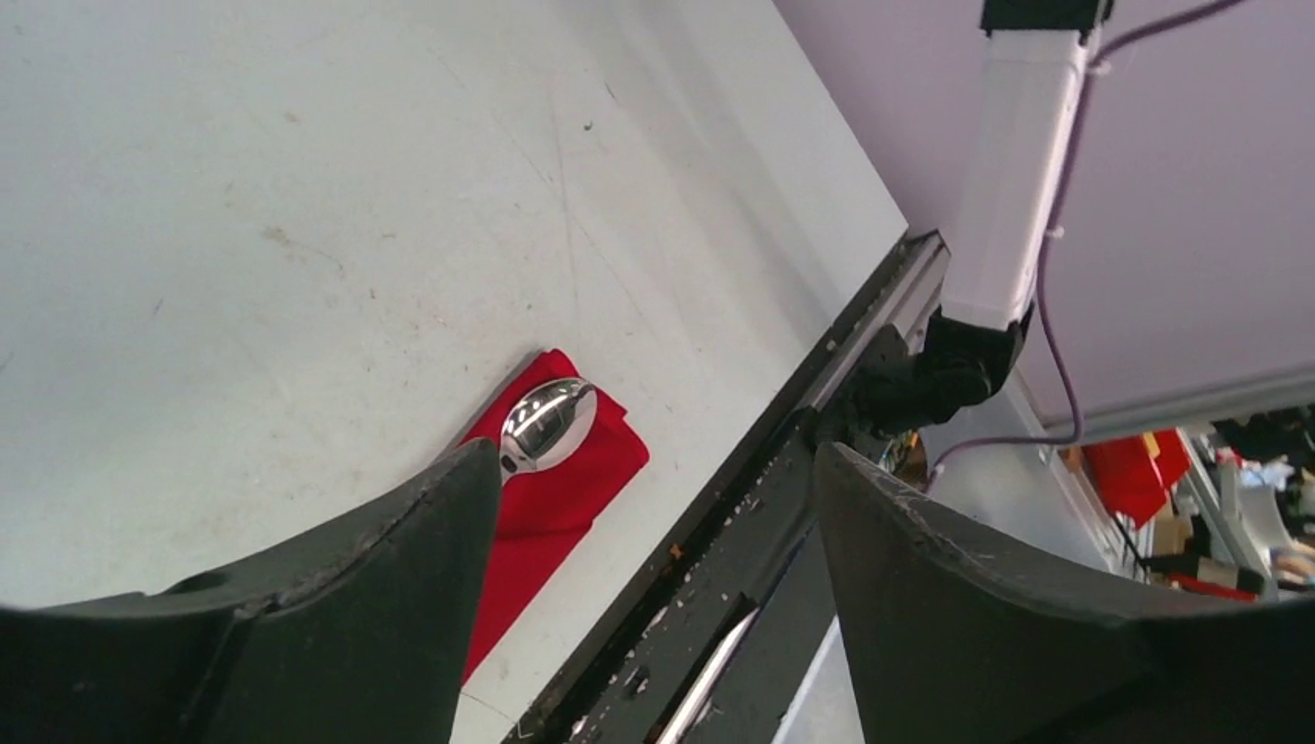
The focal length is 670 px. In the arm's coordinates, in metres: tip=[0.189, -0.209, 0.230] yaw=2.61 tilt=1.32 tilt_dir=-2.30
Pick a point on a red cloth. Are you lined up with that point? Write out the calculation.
Red cloth: pixel (554, 499)
Where the gripper would land if lowered vertically: (370, 551)
Gap right in the image ≈ 0.088 m
Gap up in the image ≈ 0.033 m
Image right, in the arm's axes = (cos(yaw), sin(yaw)) = (cos(2.61), sin(2.61)) = (-0.862, 0.507)
Image up, in the arm's axes = (-sin(yaw), cos(yaw)) = (-0.507, -0.862)
Move = gap right × image right + gap up × image up = 0.088 × (-0.862, 0.507) + 0.033 × (-0.507, -0.862) = (-0.093, 0.016) m
Target = tip + move = (0.189, -0.209) + (-0.093, 0.016) = (0.096, -0.193) m
Distance to move = √((-0.093)² + 0.016²) = 0.094 m
Lined up (within 0.02 m)? 0.094 ≥ 0.02, so no
